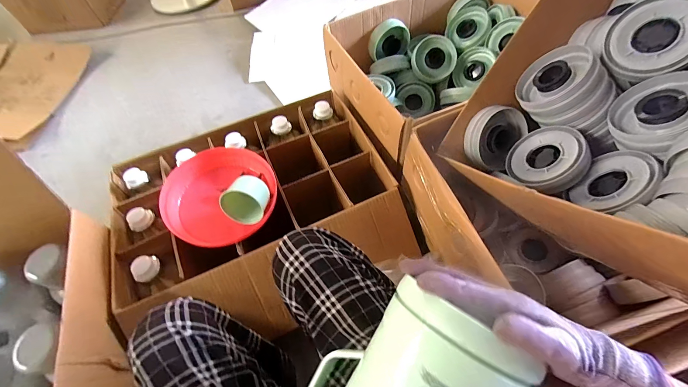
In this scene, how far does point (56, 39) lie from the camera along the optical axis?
4.695 ft

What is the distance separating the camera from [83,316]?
20.05 inches

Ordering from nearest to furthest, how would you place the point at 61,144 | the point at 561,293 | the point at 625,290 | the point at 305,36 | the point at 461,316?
the point at 461,316, the point at 625,290, the point at 561,293, the point at 61,144, the point at 305,36

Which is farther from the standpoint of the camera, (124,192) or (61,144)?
(61,144)

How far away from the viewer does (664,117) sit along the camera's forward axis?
49.5cm

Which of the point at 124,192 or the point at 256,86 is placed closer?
the point at 124,192

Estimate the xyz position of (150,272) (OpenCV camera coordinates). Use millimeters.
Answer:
(-384, 157, 600)

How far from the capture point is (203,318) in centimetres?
37.3

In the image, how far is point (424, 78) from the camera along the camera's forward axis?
38.13 inches

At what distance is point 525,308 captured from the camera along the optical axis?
247 millimetres

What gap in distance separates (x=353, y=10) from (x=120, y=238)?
1420 millimetres

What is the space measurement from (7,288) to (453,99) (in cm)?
114.9

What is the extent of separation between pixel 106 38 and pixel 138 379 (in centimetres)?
177.2

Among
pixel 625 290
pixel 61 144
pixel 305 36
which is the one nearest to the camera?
pixel 625 290

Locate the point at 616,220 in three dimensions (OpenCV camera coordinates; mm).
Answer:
(296, 30, 329)

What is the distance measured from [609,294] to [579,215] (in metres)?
0.418

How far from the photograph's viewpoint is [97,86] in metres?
1.302

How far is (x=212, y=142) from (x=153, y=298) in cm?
42.1

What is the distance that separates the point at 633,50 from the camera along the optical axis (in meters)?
0.548

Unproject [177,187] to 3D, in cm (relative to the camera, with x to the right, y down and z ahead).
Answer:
(-35.5, -1.4, 64.5)

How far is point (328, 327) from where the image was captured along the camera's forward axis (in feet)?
1.188

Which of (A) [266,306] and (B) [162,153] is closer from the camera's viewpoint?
(A) [266,306]

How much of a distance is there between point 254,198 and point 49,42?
1618mm
